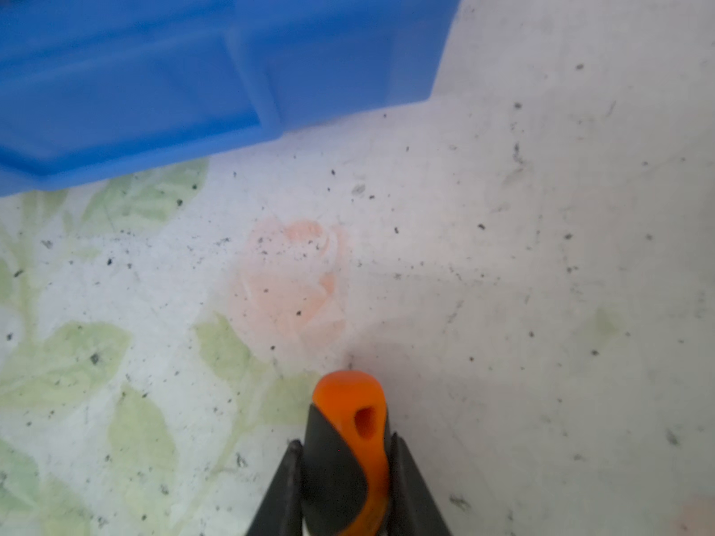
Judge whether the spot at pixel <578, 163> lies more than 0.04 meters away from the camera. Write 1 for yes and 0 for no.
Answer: 1
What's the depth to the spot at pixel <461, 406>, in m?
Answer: Approximately 0.099 meters.
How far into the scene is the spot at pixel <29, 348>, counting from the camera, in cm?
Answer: 10.7 centimeters from the camera.
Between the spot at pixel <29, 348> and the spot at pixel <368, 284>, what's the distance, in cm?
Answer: Estimated: 12.8 centimeters.
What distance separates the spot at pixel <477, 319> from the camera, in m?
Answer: The camera is 0.099 meters from the spot at pixel <477, 319>.
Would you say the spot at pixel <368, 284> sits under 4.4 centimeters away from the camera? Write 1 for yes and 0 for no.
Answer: 0
